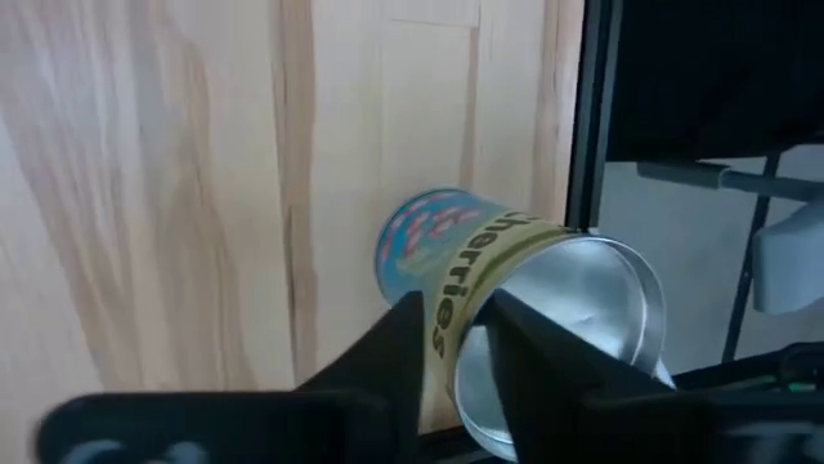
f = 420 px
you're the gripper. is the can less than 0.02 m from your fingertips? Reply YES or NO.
NO
